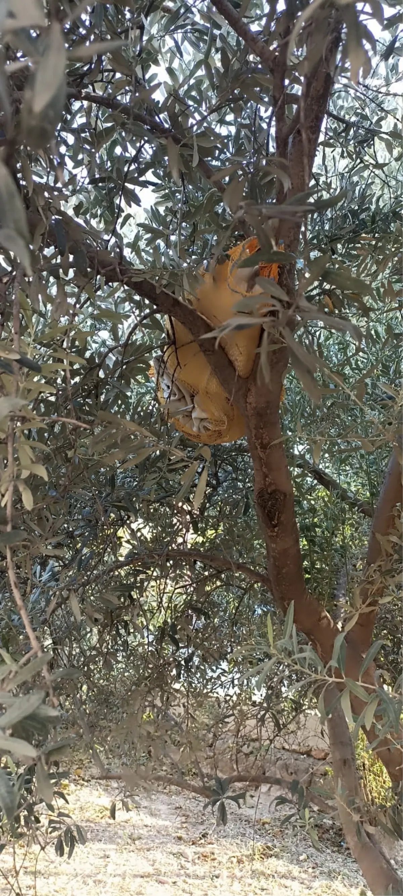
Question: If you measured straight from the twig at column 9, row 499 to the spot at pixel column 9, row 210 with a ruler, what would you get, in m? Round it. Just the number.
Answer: 0.4

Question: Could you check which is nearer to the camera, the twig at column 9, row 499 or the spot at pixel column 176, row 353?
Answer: twig at column 9, row 499

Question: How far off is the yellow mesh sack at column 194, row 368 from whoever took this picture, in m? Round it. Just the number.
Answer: 1.7

